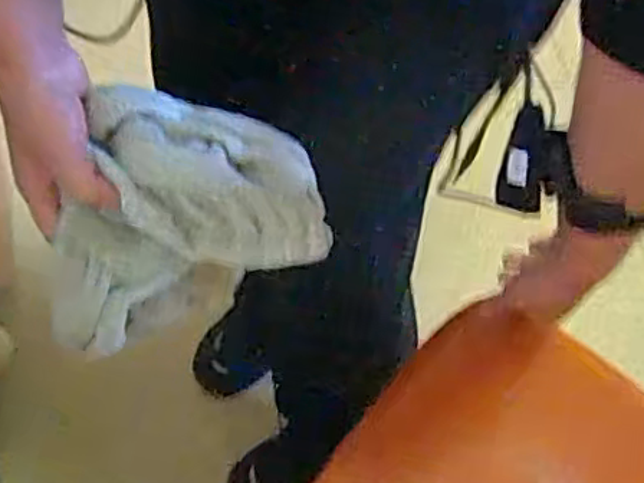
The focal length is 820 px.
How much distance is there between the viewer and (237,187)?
507 millimetres

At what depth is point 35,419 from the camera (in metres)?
0.973

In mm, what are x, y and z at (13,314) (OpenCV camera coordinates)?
(-389, 92, 1017)

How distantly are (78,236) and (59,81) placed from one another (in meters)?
0.093

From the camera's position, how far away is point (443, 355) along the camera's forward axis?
70.6cm

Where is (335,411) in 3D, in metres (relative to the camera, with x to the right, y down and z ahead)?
(0.017, 0.212, 1.015)

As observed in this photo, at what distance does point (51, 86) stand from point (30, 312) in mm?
631

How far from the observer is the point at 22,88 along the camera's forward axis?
0.464 meters

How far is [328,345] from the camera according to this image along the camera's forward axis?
1043mm

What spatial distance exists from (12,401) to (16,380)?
0.028 m

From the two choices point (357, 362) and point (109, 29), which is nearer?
point (109, 29)

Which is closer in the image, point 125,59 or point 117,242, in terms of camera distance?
point 117,242

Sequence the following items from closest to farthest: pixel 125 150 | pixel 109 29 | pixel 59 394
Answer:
1. pixel 125 150
2. pixel 109 29
3. pixel 59 394

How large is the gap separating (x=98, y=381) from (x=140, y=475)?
0.418 ft

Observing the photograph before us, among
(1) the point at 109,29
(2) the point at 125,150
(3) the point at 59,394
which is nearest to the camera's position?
(2) the point at 125,150

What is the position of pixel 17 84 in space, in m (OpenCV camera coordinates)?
(-0.175, -0.091, 0.464)

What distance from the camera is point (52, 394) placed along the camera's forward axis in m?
0.994

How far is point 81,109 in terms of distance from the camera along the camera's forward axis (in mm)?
472

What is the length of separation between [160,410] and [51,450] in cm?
13.8

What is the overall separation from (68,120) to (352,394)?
634mm

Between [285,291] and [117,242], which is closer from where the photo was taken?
[117,242]

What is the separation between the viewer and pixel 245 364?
3.449 feet

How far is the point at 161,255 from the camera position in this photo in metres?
0.495
